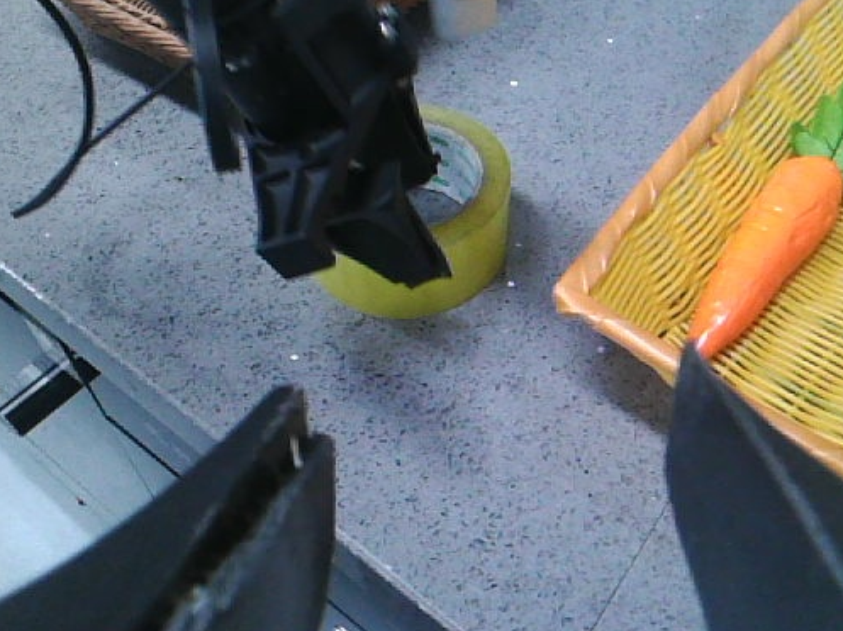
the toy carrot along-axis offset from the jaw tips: 28.4 centimetres
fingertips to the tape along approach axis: 31.5 centimetres
